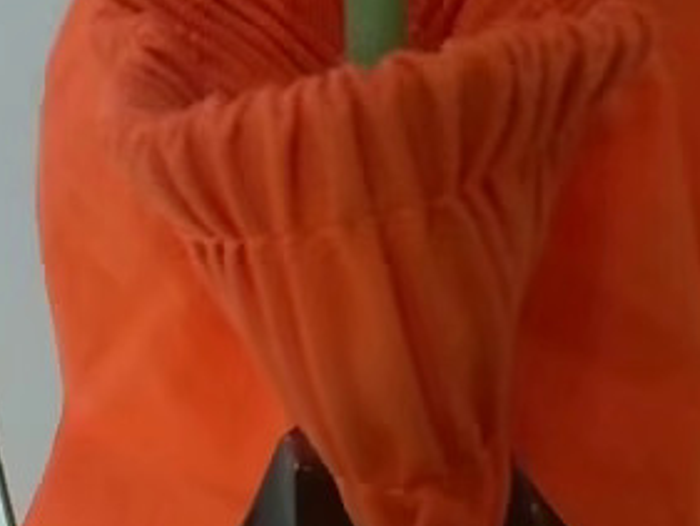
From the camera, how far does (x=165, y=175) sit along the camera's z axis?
0.064m

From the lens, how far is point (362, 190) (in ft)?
0.194

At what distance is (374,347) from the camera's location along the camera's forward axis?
62mm

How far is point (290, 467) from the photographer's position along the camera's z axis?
69 millimetres

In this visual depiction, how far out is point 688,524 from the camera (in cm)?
11.2

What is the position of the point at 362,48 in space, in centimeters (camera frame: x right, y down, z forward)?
(0.1, -1.6, 7.9)

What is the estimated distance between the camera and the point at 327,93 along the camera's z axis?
2.30 inches

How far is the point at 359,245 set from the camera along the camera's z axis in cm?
6.0

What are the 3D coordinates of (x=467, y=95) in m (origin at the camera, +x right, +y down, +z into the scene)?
(0.007, -0.010, 0.060)

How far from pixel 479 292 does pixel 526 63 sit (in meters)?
0.014

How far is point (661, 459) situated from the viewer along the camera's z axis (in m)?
0.108

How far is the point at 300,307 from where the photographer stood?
62mm

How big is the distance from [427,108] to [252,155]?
11 millimetres

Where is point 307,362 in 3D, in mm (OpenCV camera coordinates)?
(-3, 7, 64)
